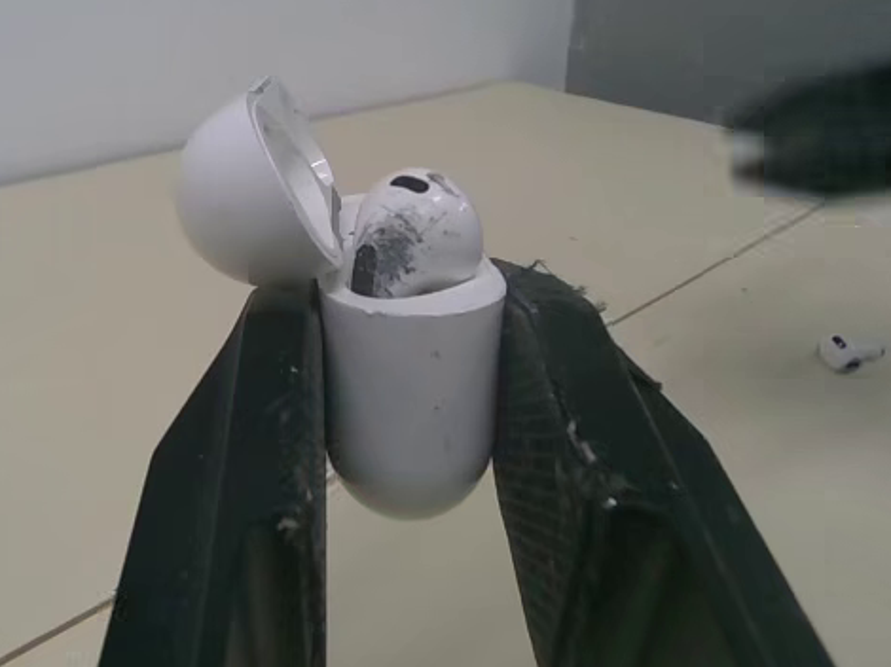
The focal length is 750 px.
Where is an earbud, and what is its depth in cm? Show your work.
Pixel: (418, 241)
Edge pixels: (355, 233), (480, 233)
Apparent span = 480 - 355 = 125 px
Physical span: about 1.3 cm
Depth = focal length * physical span / apparent span = 750 * 1.3 / 125 = 7.8 cm
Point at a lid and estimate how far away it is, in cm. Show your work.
Pixel: (256, 198)
Edge pixels: (215, 114), (298, 280)
Apparent span = sqrt((298 - 215)^2 + (280 - 114)^2) = 186 px
Physical span: about 2.0 cm
Depth = focal length * physical span / apparent span = 750 * 2.0 / 186 = 8.1 cm
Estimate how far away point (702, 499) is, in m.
0.060
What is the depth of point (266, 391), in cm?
6.7
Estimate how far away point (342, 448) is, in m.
0.083
